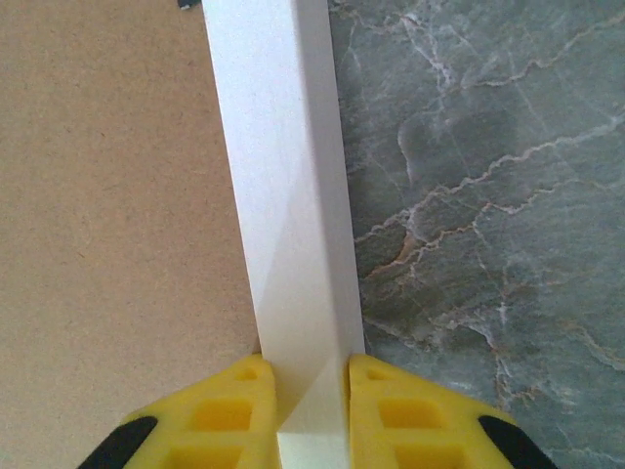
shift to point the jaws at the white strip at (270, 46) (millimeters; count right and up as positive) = [-9, 72]
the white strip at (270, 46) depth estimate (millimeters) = 72
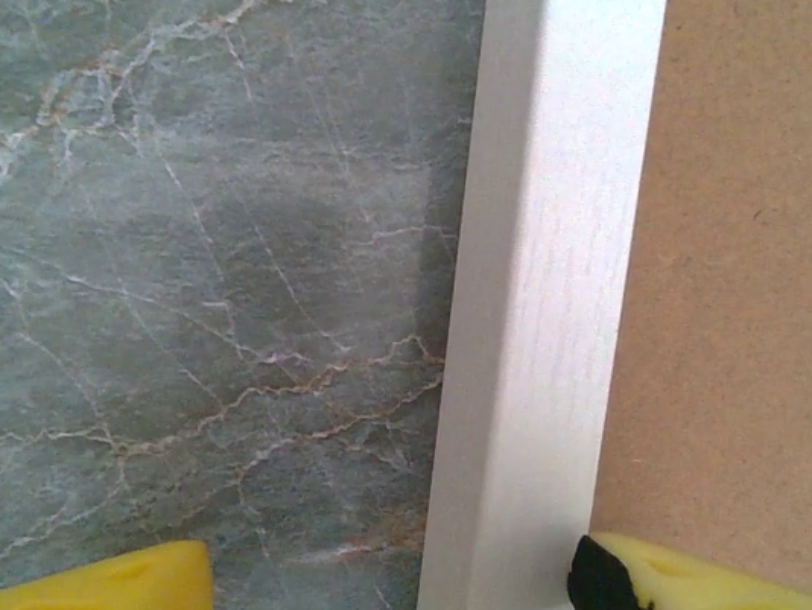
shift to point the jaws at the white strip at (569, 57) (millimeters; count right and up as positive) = [25, 72]
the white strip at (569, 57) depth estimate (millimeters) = 86
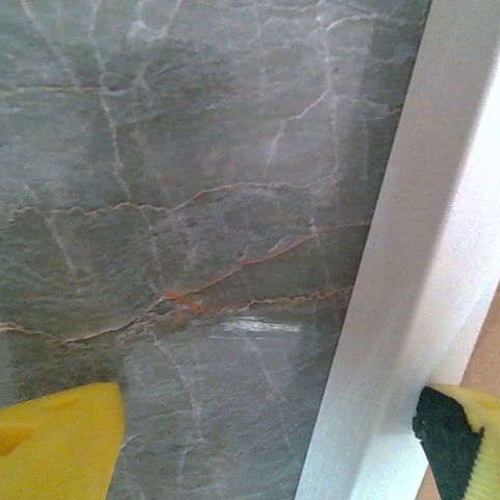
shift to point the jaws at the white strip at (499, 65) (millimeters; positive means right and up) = [38, 70]
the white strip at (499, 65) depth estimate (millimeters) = 70
